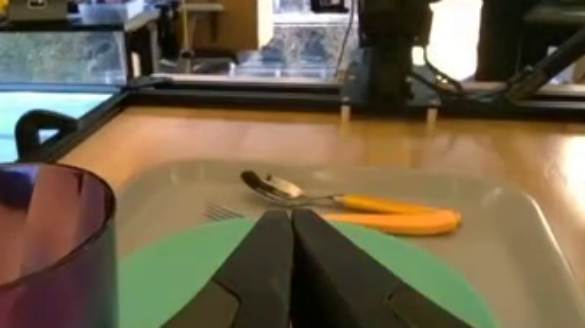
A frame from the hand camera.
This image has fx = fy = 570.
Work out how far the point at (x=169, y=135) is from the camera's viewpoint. Approx. 67.2 cm
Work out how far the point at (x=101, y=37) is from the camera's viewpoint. Approx. 311.1 cm
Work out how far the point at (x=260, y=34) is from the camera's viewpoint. Approx. 271.6 cm
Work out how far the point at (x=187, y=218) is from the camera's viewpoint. Approx. 48.6 cm
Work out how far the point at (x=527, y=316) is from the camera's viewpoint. Approx. 37.8 cm
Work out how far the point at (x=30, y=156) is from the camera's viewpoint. Approx. 58.3 cm
